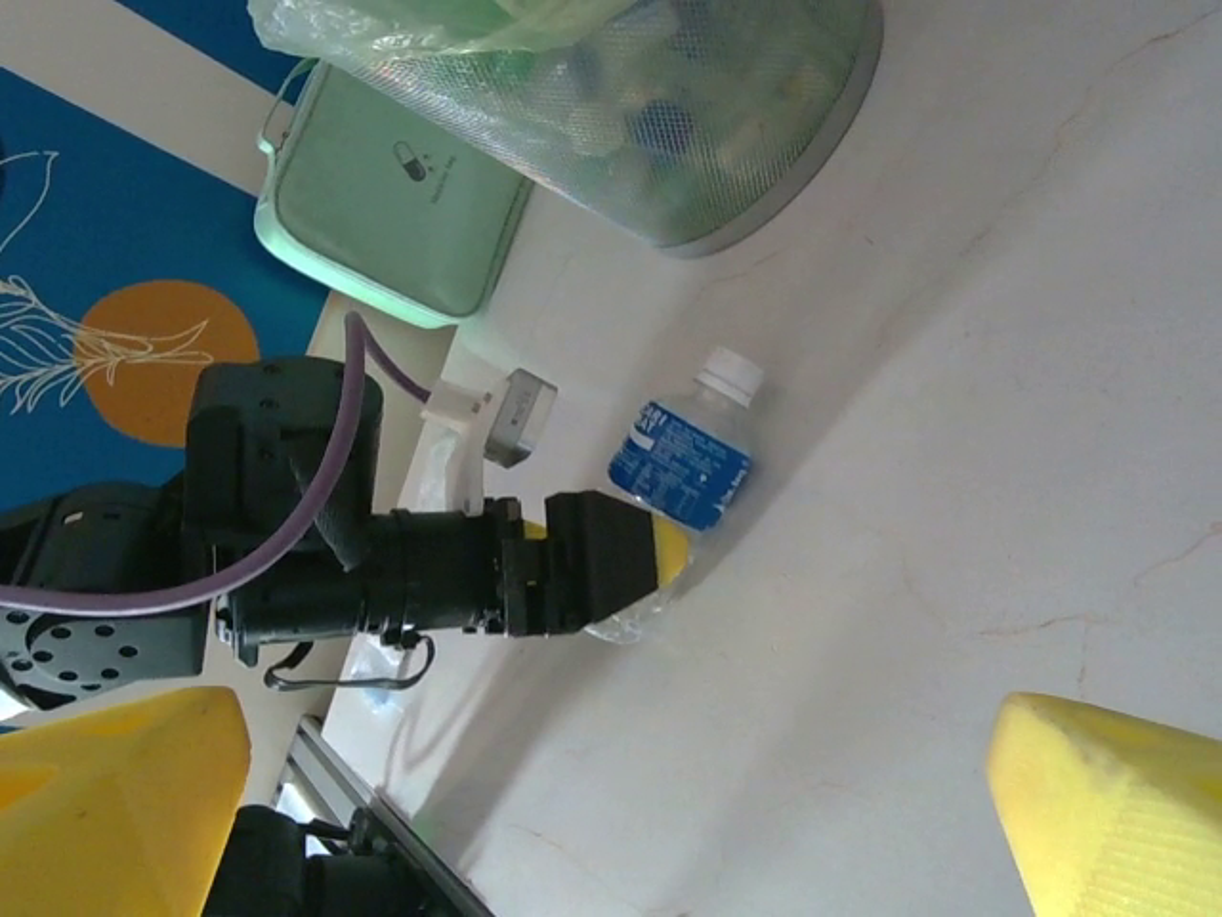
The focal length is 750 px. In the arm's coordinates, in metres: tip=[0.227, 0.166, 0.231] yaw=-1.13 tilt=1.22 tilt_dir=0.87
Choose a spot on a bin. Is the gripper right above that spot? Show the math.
Bin: at (631, 115)
Spot straight below the gripper: (1189, 844)
Error right in the picture ≈ -0.104 m
Error up in the picture ≈ 0.343 m
Picture right, in the arm's axes = (cos(yaw), sin(yaw)) = (cos(-1.13), sin(-1.13)) = (0.427, -0.904)
Picture up, in the arm's axes = (-sin(yaw), cos(yaw)) = (0.904, 0.427)
Move = error right · picture right + error up · picture up = -0.104 · (0.427, -0.904) + 0.343 · (0.904, 0.427) = (0.266, 0.240) m
Goal = tip + move = (0.227, 0.166) + (0.266, 0.240) = (0.493, 0.406) m
Length of the move = √(0.266² + 0.240²) = 0.358 m
Lined up (within 0.02 m)? 0.358 ≥ 0.02, so no
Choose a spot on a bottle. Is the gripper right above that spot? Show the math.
Bottle: at (688, 469)
Spot straight below the gripper: (1189, 844)
Error right in the picture ≈ -0.145 m
Error up in the picture ≈ 0.173 m
Picture right, in the arm's axes = (cos(yaw), sin(yaw)) = (cos(-1.13), sin(-1.13)) = (0.427, -0.904)
Picture up, in the arm's axes = (-sin(yaw), cos(yaw)) = (0.904, 0.427)
Move = error right · picture right + error up · picture up = -0.145 · (0.427, -0.904) + 0.173 · (0.904, 0.427) = (0.094, 0.205) m
Goal = tip + move = (0.227, 0.166) + (0.094, 0.205) = (0.321, 0.371) m
Length of the move = √(0.094² + 0.205²) = 0.226 m
Lined up (within 0.02 m)? 0.226 ≥ 0.02, so no
